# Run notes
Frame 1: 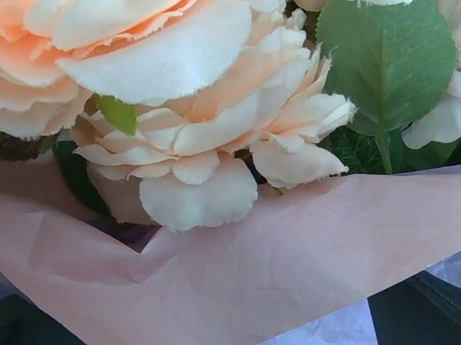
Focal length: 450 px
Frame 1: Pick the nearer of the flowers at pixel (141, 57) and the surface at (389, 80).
flowers at pixel (141, 57)

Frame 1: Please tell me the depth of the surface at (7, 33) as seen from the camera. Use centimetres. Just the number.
7.4

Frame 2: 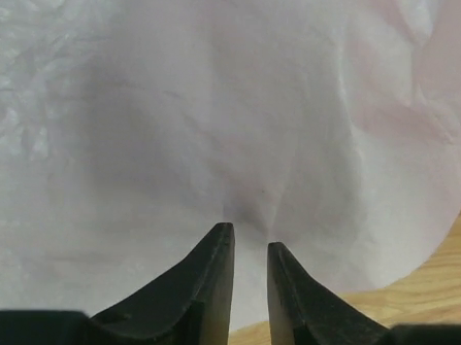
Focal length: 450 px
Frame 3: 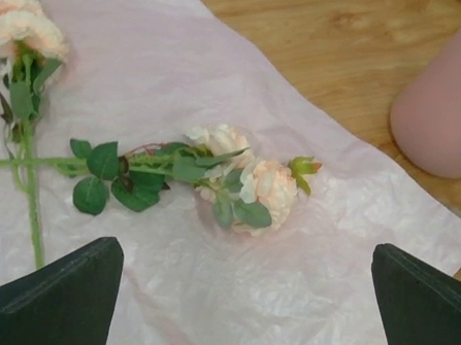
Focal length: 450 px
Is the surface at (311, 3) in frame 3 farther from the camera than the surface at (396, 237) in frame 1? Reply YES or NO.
YES.

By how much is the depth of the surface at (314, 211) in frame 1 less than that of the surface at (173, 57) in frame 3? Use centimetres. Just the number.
40.3

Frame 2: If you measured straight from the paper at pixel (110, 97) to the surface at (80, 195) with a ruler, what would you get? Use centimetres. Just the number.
3.4

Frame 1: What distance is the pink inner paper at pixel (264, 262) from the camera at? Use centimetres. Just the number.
9.8

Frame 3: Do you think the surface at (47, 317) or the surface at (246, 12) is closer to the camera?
surface at (47, 317)

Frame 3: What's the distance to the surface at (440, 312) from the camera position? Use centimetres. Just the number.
9.4

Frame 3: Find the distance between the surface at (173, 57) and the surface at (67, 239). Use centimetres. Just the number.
22.9

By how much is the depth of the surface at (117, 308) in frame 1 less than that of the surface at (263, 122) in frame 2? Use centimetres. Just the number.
5.6

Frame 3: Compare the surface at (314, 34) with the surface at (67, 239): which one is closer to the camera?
surface at (67, 239)

